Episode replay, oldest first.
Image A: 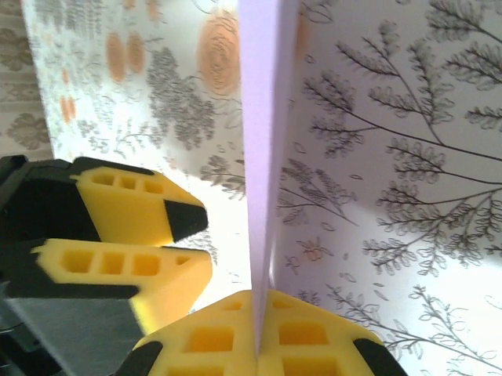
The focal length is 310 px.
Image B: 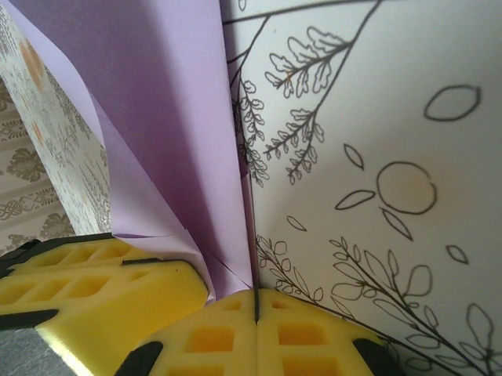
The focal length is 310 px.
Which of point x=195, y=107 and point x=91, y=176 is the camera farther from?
point x=91, y=176

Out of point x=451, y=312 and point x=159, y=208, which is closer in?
point x=451, y=312

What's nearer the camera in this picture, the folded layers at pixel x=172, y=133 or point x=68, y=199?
folded layers at pixel x=172, y=133

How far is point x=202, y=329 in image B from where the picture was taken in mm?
70

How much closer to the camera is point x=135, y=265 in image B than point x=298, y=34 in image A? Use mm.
31

